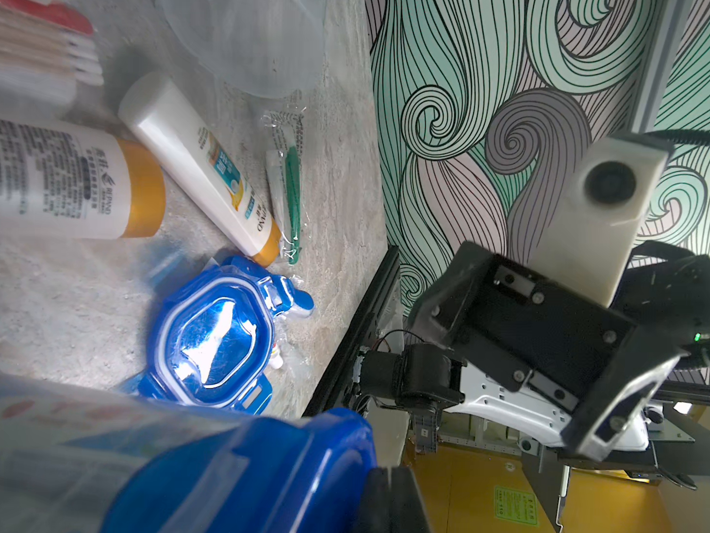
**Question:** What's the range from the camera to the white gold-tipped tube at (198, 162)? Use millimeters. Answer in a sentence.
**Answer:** Measured from the camera, the white gold-tipped tube at (198, 162) is 172 mm away.

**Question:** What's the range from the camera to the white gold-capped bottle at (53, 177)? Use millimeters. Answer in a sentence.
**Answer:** Measured from the camera, the white gold-capped bottle at (53, 177) is 112 mm away.

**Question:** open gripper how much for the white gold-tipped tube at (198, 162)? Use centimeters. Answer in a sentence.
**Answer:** In reality, the white gold-tipped tube at (198, 162) is 3.1 cm wide.

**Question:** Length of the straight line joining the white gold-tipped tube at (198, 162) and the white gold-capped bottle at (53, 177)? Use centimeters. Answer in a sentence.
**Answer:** The Euclidean distance from the white gold-tipped tube at (198, 162) to the white gold-capped bottle at (53, 177) measures 6.7 cm.

